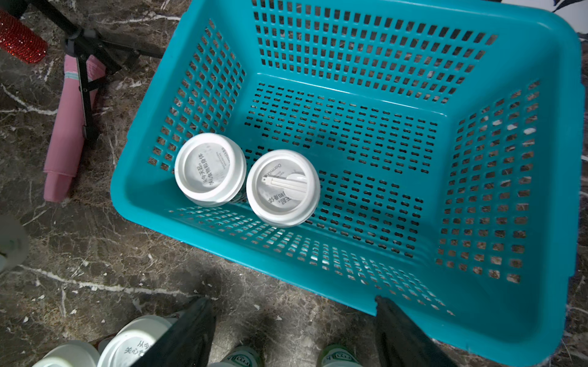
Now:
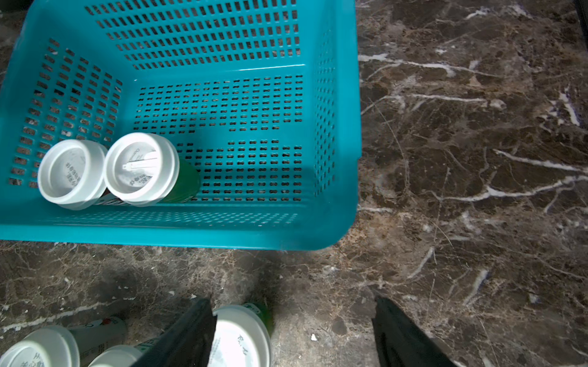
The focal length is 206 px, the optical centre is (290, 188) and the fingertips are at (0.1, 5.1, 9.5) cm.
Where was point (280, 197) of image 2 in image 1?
[390, 247]
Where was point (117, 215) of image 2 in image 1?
[231, 220]
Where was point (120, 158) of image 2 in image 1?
[262, 170]
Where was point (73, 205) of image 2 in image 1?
[203, 203]
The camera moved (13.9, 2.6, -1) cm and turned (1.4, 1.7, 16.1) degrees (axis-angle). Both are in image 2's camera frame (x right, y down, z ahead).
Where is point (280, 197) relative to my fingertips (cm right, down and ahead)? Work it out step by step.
Match in image 1: (390, 247)
Lens distortion: small
Without the rotation = (390, 247) rotated by (-1.4, -1.7, -16.1) degrees = (396, 222)
Parallax in x = 396 - 280 = 116 px
Pixels from centre = 396 - 290 = 106 px
Depth = (focal length * move right - pixels from centre * move ahead) / parallax = (206 * 13.9 - 106 * (-1)) / 116 = (2863.4 - (-106)) / 116 = 2969.4 / 116 = 25.6 cm
Right of the camera = (x - centre x) * depth / focal length = (280 - 290) * 25.6 / 206 = -1.2 cm
Down from the camera = (y - centre y) * depth / focal length = (197 - 188) * 25.6 / 206 = 1.1 cm
Offset = (right, down, depth) - fingertips = (-1.2, 1.1, 25.6) - (0.1, 5.1, 9.5) = (-1.3, -4.0, 16.1) cm
If I closed now, would that point be between the fingertips? no
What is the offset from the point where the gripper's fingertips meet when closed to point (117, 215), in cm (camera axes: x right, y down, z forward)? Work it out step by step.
Match in image 1: (231, 220)
Lens distortion: small
Without the rotation = (231, 220) rotated by (-1.4, -1.7, -16.1) degrees = (236, 242)
Parallax in x = 236 - 117 = 119 px
Pixels from centre = 236 - 290 = -54 px
Depth = (focal length * move right - pixels from centre * move ahead) / parallax = (206 * 13.9 - (-54) * (-1)) / 119 = (2863.4 - 54) / 119 = 2809.4 / 119 = 23.6 cm
Right of the camera ~ -19.9 cm
Down from the camera ~ 2.9 cm
Offset = (right, down, depth) - fingertips = (-19.9, 2.9, 23.6) - (0.1, 5.1, 9.5) = (-20.0, -2.2, 14.1) cm
If I closed now, would that point be between the fingertips? no
